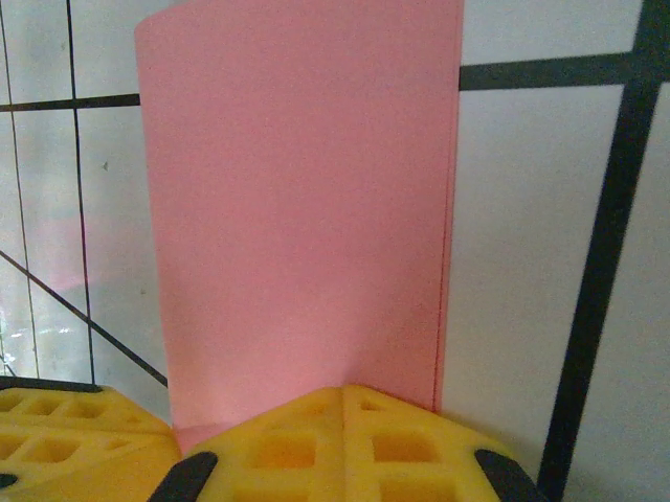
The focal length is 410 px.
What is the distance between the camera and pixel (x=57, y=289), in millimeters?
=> 197 millimetres from the camera.
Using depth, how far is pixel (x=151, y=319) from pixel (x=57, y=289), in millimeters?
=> ~94 millimetres
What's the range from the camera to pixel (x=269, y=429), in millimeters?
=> 71 millimetres, roughly.
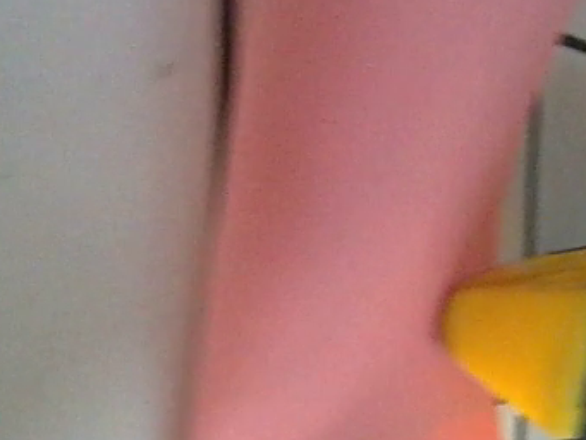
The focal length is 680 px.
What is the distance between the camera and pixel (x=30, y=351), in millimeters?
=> 101 millimetres from the camera.
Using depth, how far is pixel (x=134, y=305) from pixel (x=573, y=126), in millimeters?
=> ~144 millimetres
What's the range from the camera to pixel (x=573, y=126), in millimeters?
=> 197 millimetres, roughly.
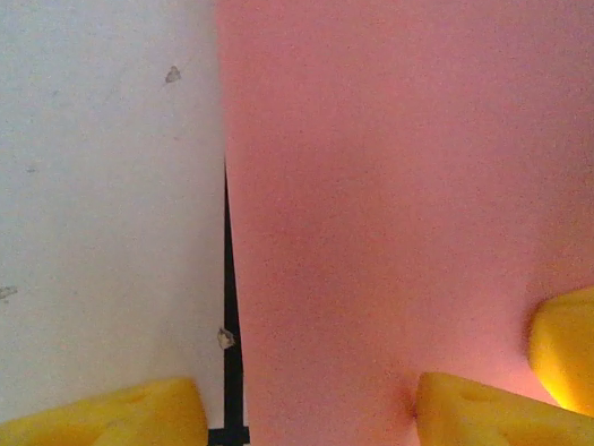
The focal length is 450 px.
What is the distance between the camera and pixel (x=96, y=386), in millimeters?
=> 79 millimetres from the camera.
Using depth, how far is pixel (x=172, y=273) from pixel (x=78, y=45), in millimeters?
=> ~42 millimetres
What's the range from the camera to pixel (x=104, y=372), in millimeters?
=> 79 millimetres, roughly.
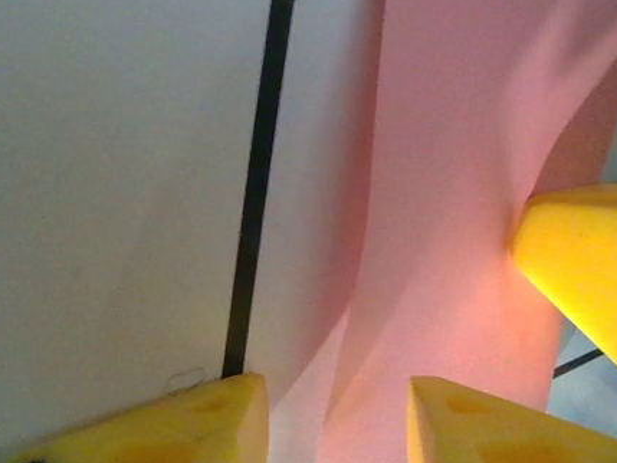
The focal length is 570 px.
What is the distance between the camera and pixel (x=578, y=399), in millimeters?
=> 194 millimetres from the camera.
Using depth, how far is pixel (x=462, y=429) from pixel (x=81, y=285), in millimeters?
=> ~51 millimetres
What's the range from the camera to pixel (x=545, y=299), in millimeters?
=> 151 millimetres, roughly.
